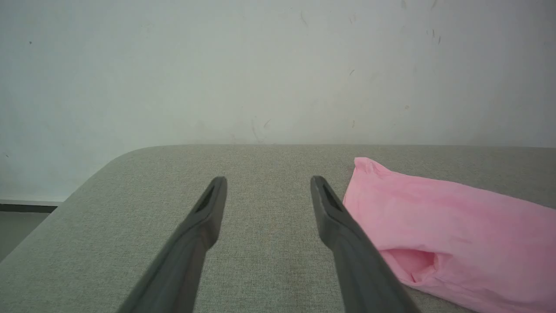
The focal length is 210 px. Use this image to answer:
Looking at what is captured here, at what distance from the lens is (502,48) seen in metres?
0.452

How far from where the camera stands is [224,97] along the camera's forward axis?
542mm

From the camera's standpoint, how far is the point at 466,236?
0.207 metres

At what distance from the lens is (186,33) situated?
46.1 centimetres

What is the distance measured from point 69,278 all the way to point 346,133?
58.1cm

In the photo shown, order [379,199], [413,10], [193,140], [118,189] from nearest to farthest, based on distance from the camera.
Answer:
[379,199], [118,189], [413,10], [193,140]

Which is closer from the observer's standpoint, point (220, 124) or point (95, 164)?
point (220, 124)

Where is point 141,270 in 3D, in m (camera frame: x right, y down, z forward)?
(-0.139, 0.116, 0.213)

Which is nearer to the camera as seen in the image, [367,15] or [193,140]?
[367,15]

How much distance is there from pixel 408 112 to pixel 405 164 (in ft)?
0.829

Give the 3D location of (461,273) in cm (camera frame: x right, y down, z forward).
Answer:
(15.5, 9.8, 17.6)

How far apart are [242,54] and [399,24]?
0.343 meters

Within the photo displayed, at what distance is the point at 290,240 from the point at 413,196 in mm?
162

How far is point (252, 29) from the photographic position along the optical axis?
454 mm

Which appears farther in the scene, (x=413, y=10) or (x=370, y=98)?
(x=370, y=98)

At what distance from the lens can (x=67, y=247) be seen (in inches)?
9.69

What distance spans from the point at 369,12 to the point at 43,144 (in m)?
0.993

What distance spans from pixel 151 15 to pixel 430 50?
61.7 cm

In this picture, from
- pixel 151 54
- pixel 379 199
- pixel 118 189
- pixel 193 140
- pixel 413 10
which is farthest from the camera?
pixel 193 140

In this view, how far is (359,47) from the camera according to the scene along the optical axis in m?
0.467

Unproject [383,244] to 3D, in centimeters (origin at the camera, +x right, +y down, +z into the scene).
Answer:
(10.2, 8.6, 21.0)

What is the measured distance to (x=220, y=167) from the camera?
0.368 metres

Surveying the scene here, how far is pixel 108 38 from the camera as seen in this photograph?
0.468 metres
